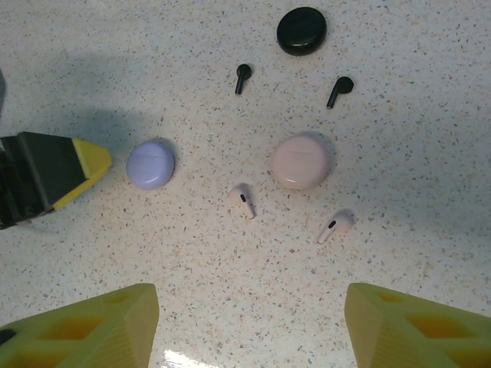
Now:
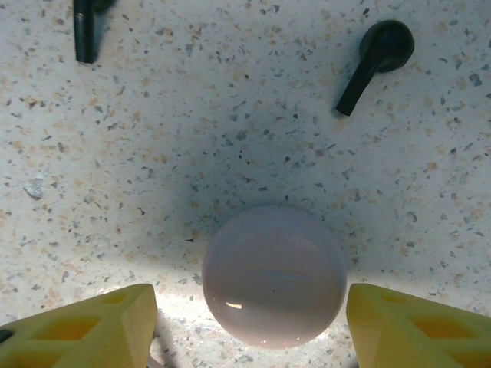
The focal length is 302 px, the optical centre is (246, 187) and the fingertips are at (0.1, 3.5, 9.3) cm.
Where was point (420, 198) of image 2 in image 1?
[363, 139]
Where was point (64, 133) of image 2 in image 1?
[225, 118]
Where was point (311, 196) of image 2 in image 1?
[316, 134]
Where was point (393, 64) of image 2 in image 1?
[345, 90]
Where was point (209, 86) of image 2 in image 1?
[280, 101]
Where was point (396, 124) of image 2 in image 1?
[351, 112]
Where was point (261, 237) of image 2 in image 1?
[294, 141]
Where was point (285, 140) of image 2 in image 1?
[307, 118]
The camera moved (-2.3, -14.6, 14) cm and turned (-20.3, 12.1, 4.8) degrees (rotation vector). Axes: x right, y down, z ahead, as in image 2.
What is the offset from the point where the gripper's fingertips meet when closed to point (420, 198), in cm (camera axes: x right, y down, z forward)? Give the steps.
Match in image 1: (363, 139)
Lens distortion: small
With the camera's turn undone = (363, 139) rotated by (20.3, -12.1, -4.8) degrees = (295, 16)
Disparity in y = 16 - 198 = -182 px
Pixels from centre = 16 - 187 = -171 px
Depth = (focal length · move down - pixels from centre · move ahead) / disparity = (302 · (-14.6) - (-171) · 14) / (-182) = (-4409.2 - (-2394)) / (-182) = -2015.2 / (-182) = 11.1 cm
Right of the camera = (x - centre x) · depth / focal length = (420 - 246) · 11.1 / 302 = 6.4 cm
Down from the camera = (y - centre y) · depth / focal length = (198 - 187) · 11.1 / 302 = 0.4 cm
From the fingertips = (right, down, depth) - fingertips = (6.4, 0.4, 11.1) - (0.1, 3.5, 9.3) = (6.3, -3.1, 1.8) cm
Is that point where the fingertips would close? no
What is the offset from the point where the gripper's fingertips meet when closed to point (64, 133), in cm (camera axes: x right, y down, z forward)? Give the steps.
Match in image 1: (225, 118)
Lens distortion: small
With the camera's turn undone = (225, 118) rotated by (20.3, -12.1, -4.8) degrees = (137, -12)
Disparity in y = -12 - 133 = -145 px
Pixels from centre = -12 - 187 = -199 px
Depth = (focal length · move down - pixels from centre · move ahead) / disparity = (302 · (-14.6) - (-199) · 14) / (-145) = (-4409.2 - (-2786)) / (-145) = -1623.2 / (-145) = 11.2 cm
Right of the camera = (x - centre x) · depth / focal length = (64 - 246) · 11.2 / 302 = -6.7 cm
Down from the camera = (y - centre y) · depth / focal length = (133 - 187) · 11.2 / 302 = -2.0 cm
From the fingertips = (right, down, depth) - fingertips = (-6.7, -2.0, 11.2) - (0.1, 3.5, 9.3) = (-6.8, -5.5, 1.9) cm
Is that point where the fingertips would close? no
